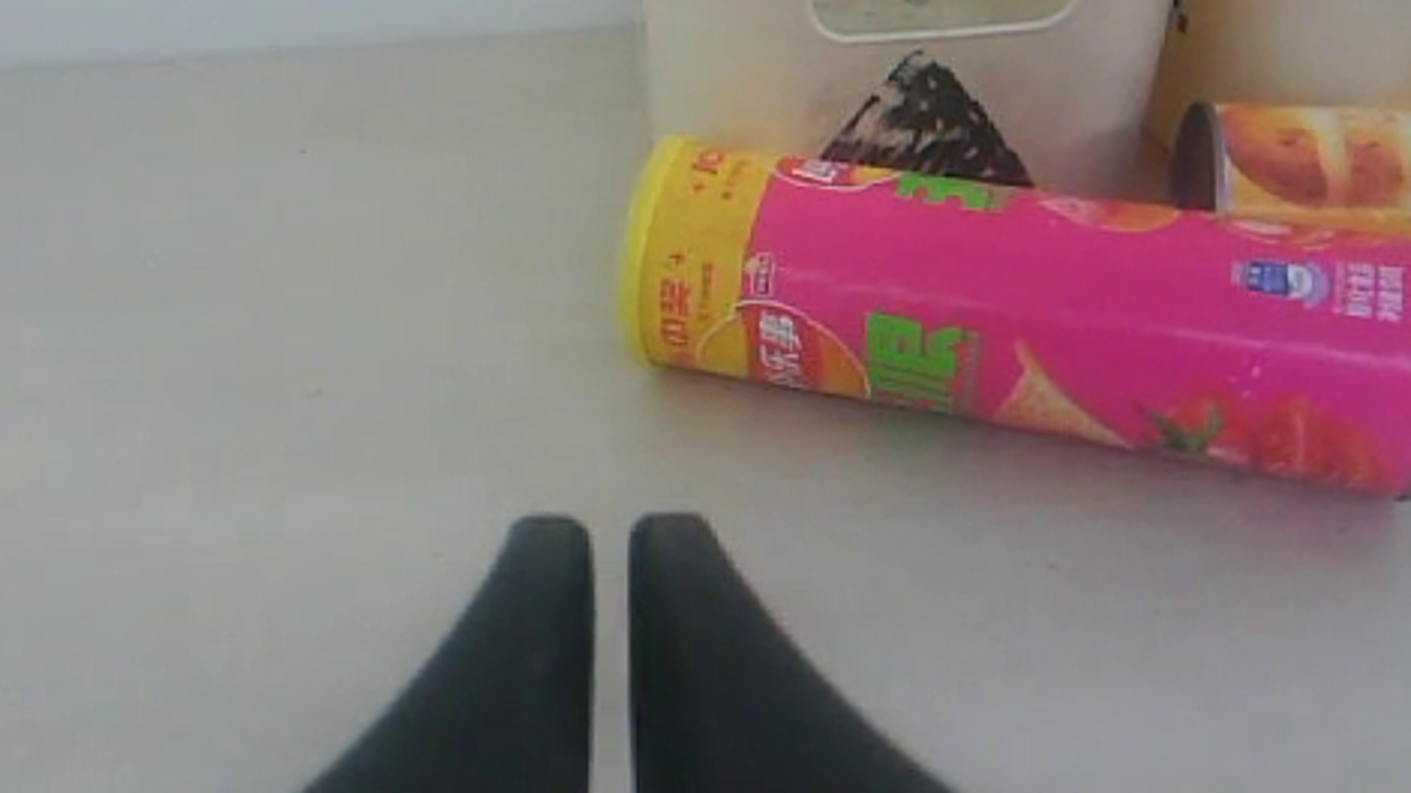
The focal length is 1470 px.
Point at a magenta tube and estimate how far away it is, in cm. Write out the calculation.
Position in the image: (1043, 310)
Edges: (1024, 427), (1055, 195)
Size in pixels = sqrt((1055 - 1024)^2 + (427 - 195)^2) = 234 px
Physical size ≈ 6.3 cm
Depth = focal length * physical size / size in pixels = 1470 * 6.3 / 234 = 39.6 cm
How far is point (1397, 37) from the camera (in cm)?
45.5
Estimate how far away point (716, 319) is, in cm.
41.9
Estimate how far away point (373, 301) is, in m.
0.50
